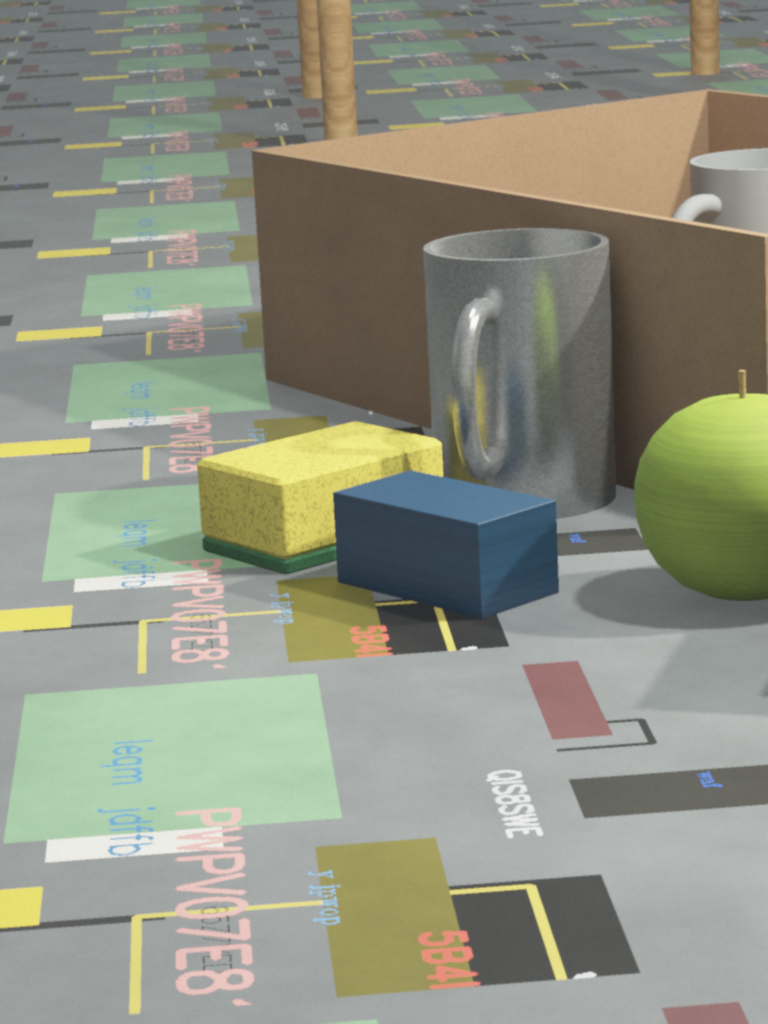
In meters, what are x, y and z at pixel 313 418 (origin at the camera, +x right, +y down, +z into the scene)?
(-0.034, -0.046, 1.363)

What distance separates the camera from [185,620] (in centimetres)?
104.8

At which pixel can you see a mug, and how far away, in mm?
(523, 363), 1142 mm

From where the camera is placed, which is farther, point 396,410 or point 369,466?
point 396,410

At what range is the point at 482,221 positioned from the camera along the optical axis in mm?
1260

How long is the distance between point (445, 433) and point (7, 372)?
16.14 inches

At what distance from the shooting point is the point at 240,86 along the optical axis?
9.238 ft

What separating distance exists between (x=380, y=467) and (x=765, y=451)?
0.186 metres

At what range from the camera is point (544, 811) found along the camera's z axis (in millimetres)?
840

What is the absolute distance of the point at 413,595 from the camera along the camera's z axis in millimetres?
1056

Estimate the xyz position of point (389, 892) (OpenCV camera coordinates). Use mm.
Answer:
(2, 107, 786)

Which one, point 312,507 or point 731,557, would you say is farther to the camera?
point 312,507

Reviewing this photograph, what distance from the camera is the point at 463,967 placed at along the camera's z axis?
73.5 centimetres

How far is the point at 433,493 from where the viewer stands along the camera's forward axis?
3.501 feet

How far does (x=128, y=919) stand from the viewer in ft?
2.548

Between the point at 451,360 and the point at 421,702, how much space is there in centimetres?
24.8

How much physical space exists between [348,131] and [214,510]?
122.8cm

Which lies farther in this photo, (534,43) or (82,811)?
(534,43)
